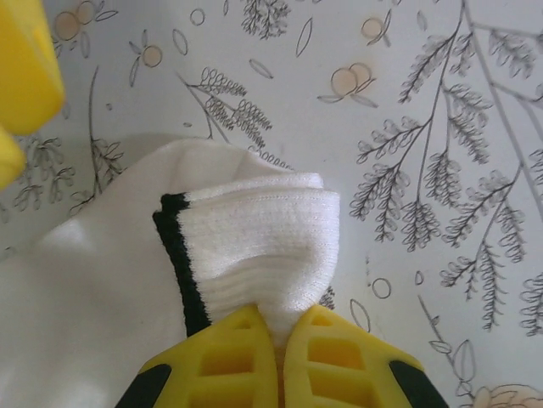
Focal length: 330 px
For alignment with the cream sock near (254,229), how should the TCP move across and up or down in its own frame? Left 0.3 in and up 1.1 in
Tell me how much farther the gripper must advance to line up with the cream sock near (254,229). ~0.3 in
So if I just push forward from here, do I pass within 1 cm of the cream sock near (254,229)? No
